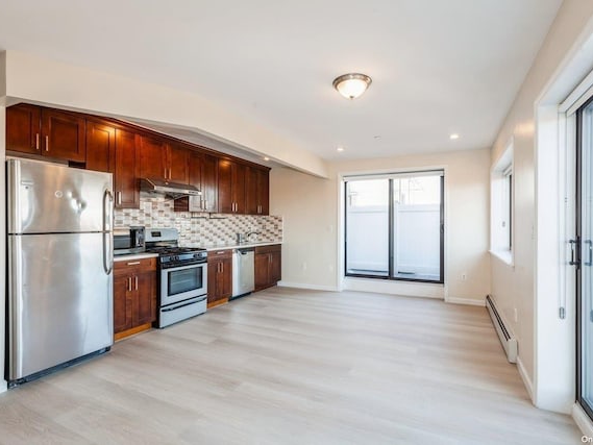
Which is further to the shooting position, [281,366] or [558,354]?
[281,366]

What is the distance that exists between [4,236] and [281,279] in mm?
4516

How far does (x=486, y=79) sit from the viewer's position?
2.50 m

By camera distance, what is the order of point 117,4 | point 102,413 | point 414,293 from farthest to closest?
1. point 414,293
2. point 102,413
3. point 117,4

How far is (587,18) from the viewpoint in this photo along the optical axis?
1312mm

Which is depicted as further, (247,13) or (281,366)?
(281,366)

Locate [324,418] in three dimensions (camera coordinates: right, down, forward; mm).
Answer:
(187, 1277, 2011)

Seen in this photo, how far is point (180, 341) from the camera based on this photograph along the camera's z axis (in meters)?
3.38

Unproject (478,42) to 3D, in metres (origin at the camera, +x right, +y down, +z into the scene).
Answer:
(1.19, -1.18, 1.98)

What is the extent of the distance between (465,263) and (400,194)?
162 cm

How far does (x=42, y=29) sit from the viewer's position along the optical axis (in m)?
1.95

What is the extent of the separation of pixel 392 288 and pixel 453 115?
3.22 meters

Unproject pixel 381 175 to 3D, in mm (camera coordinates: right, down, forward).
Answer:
(1557, -850, 5552)

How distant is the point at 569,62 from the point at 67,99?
10.5ft

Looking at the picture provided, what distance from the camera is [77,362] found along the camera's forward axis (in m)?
2.85

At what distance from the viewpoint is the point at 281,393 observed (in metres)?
2.32

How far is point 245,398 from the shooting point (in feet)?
7.41

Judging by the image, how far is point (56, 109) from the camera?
2.97m

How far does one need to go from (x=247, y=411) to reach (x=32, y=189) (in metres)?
2.34

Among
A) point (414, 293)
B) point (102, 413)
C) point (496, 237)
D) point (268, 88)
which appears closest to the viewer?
point (102, 413)

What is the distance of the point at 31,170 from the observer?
8.11ft

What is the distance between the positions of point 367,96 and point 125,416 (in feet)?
10.3

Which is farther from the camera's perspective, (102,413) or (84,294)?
(84,294)
